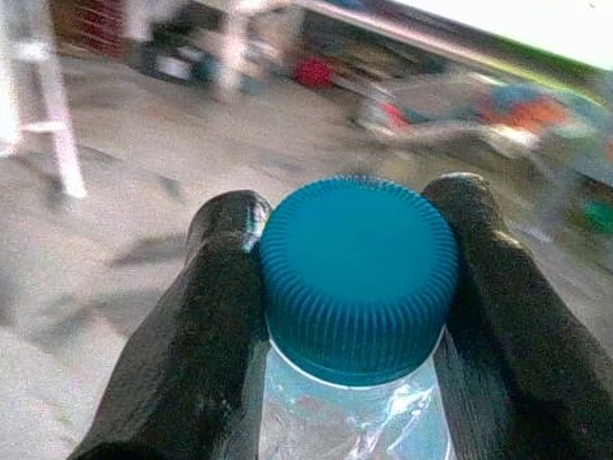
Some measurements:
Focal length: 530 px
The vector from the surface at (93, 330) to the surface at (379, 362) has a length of 39.7 inches.
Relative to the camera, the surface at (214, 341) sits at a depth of 2.4 inches.
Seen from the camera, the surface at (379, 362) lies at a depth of 3.0 inches.
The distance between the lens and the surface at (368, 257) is 3.0 inches.
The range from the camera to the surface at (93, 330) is 38.8 inches.
